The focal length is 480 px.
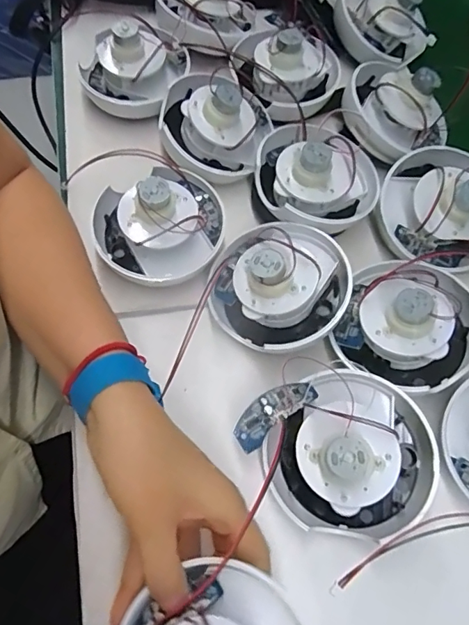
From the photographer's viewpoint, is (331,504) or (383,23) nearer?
(331,504)

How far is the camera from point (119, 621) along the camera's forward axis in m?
0.271

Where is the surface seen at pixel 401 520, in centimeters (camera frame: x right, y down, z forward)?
(10.7, 13.4, 32.4)

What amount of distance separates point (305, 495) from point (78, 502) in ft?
0.523

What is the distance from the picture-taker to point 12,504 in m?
0.385

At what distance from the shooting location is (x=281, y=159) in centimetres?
40.1

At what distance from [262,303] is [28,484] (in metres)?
0.245

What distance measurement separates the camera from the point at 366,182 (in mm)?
419

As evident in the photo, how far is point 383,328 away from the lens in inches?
13.67

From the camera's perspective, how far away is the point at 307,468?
317 mm

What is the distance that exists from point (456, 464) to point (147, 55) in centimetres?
42.1

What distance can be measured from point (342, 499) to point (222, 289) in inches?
6.77

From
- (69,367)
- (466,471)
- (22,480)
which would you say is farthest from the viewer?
(22,480)

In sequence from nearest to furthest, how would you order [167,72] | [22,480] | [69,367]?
[69,367] → [22,480] → [167,72]

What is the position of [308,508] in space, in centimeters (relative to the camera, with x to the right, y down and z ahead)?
(5.1, 13.6, 34.4)

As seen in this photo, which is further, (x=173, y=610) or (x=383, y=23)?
(x=383, y=23)

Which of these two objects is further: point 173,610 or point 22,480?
point 22,480

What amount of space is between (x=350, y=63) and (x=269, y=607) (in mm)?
479

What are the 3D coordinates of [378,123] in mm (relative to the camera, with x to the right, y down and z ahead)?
(136, -179, 450)

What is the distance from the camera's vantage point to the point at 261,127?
42.9 cm

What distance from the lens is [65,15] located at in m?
0.484

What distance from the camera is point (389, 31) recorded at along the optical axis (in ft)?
1.545

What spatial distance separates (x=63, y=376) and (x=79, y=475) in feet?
0.271
